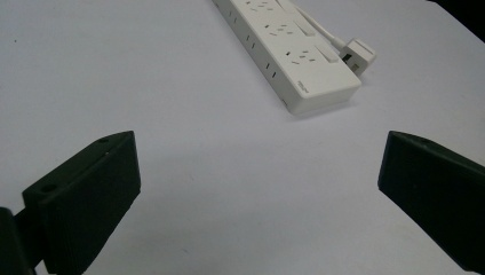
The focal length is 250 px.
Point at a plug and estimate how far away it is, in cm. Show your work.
Location: (357, 54)
Edge pixels: (346, 44), (367, 65)
Apparent span = √((367 − 346)² + (65 − 44)²) = 30 px
Real span ≈ 3.4 cm
Distance = focal length × real span / apparent span = 250 × 3.4 / 30 = 28.3 cm
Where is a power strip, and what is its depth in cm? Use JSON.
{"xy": [313, 83], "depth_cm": 23.4}
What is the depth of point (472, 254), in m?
0.064
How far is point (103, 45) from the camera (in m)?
0.220
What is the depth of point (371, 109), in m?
0.274
